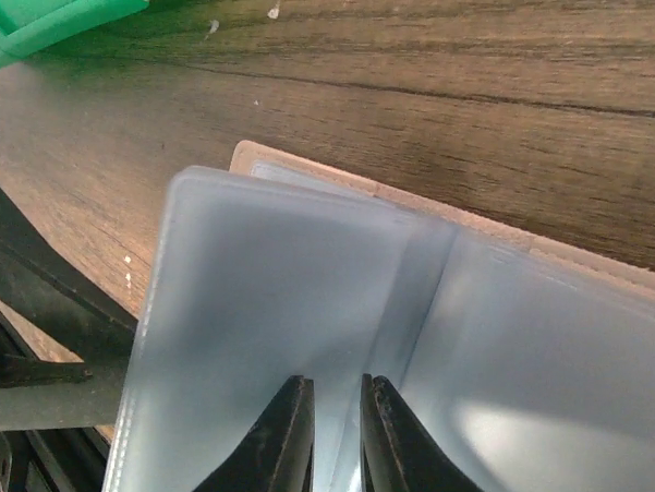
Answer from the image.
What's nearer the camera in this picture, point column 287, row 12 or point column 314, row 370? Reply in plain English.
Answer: For point column 287, row 12 versus point column 314, row 370, closer to the camera is point column 314, row 370.
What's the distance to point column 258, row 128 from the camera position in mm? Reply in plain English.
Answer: In camera coordinates, point column 258, row 128 has a depth of 148 mm.
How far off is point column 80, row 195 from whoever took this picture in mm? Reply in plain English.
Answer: The z-distance from the camera to point column 80, row 195 is 234 mm.
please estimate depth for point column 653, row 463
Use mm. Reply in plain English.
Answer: From the lens, point column 653, row 463 is about 73 mm away.
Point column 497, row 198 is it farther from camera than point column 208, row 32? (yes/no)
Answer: No.
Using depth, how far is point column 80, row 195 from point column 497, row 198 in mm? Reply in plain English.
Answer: Point column 80, row 195 and point column 497, row 198 are 223 mm apart.
